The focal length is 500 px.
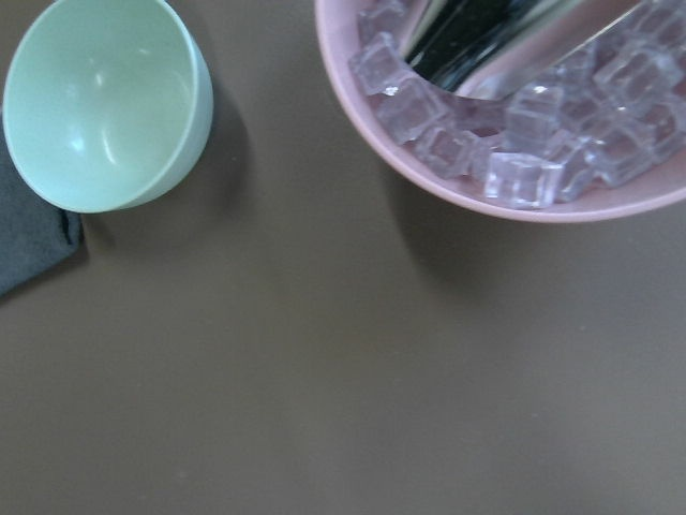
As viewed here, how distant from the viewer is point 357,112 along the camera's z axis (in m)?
0.22

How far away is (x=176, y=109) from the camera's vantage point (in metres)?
0.35

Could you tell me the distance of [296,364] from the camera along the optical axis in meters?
0.32

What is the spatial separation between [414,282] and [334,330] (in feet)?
0.19

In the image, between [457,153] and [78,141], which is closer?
[457,153]

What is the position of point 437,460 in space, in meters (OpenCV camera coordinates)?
(0.055, 0.121, 0.293)

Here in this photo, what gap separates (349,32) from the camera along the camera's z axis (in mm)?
244

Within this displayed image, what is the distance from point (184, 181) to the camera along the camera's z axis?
339 millimetres

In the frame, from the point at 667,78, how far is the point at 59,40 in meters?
0.37

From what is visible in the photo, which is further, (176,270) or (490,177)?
(176,270)

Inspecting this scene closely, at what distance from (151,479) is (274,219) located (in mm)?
197

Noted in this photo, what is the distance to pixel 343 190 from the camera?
30.8 centimetres

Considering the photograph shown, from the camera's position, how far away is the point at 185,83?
1.125 ft

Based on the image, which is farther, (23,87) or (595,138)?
(23,87)

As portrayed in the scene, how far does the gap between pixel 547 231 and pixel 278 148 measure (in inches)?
6.73

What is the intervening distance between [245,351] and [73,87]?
0.23m

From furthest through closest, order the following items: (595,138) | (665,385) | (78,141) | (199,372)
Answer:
(78,141), (199,372), (665,385), (595,138)

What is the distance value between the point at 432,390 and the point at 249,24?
262mm

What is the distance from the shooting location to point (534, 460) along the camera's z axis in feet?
0.92

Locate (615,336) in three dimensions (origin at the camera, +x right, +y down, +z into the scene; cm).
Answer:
(14.8, 4.4, 26.9)

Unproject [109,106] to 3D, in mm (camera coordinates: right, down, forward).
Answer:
(-170, -108, 358)

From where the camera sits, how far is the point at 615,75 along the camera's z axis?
232mm

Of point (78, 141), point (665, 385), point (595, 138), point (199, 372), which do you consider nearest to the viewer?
point (595, 138)
